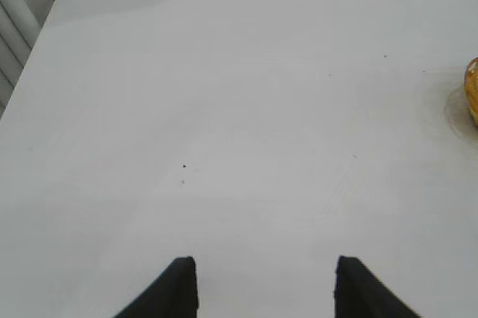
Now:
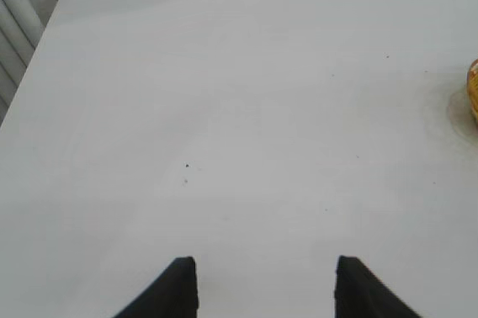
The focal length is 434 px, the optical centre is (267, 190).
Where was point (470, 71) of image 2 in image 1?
[468, 71]
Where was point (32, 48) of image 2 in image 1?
[28, 48]
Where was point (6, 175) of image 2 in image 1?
[3, 176]
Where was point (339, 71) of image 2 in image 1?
[337, 71]
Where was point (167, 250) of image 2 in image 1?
[165, 250]
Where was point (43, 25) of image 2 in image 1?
[39, 25]
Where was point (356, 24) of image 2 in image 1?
[354, 24]
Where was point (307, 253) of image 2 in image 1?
[306, 253]
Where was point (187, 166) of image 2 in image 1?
[184, 166]
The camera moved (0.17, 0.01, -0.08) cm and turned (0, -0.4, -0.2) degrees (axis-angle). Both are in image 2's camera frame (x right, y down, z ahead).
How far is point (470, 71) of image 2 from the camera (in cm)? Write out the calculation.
Match in image 1: (468, 71)
Lens distortion: small
Corrected for the turn = (468, 71) rotated by (0, 0.4, 0.2) degrees = (472, 71)
Parallax in x = 472 − 470 = 2 px, too small to triangulate
Depth ≈ 44.8 cm
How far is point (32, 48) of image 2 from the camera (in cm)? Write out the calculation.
Match in image 1: (28, 48)
Lens distortion: small
Corrected for the turn = (28, 48) rotated by (0, 0.4, 0.2) degrees = (32, 48)
Parallax in x = 32 − 32 = 0 px, too small to triangulate
Depth ≈ 60.4 cm
